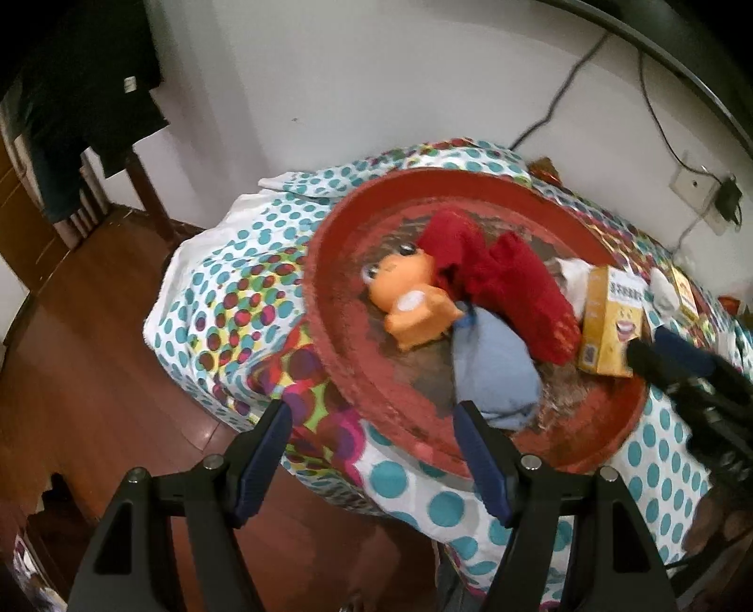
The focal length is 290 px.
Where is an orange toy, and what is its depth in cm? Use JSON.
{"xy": [419, 311], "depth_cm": 17.6}
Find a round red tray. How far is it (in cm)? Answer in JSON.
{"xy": [404, 394], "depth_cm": 19.3}
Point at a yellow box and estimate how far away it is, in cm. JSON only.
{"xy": [612, 319], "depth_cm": 16.7}
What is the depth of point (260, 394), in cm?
23.3
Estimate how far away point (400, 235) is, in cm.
27.8
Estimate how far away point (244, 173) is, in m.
0.697
